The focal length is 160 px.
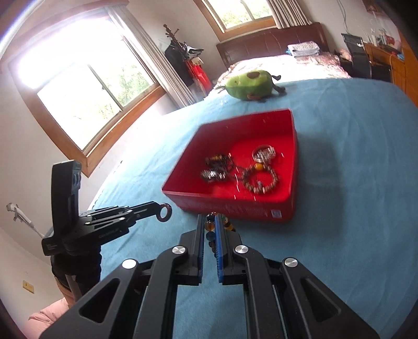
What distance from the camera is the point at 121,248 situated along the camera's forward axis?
36.9 cm

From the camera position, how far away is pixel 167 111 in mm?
1955

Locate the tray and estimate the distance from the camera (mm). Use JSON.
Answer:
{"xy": [230, 205], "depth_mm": 249}

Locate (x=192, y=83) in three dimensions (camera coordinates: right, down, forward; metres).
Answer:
(-0.257, -1.464, 2.170)

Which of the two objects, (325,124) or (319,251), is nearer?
(319,251)

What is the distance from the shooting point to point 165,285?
5.2cm

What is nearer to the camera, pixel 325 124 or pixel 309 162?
pixel 309 162

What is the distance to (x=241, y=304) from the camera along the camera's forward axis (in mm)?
177

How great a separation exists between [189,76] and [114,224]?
255.0 cm

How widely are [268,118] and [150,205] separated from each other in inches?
12.16

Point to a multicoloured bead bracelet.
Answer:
(209, 227)

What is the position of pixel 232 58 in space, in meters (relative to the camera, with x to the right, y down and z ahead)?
(0.410, -2.017, 2.135)

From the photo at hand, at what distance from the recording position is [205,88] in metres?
2.178

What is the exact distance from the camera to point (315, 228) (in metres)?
0.196

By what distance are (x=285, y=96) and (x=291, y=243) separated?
0.471m

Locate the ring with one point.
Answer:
(164, 213)

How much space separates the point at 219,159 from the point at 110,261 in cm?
42.4

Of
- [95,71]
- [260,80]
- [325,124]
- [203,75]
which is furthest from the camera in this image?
[203,75]

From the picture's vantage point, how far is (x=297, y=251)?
0.191 m

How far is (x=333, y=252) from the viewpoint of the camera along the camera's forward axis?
6.21 inches
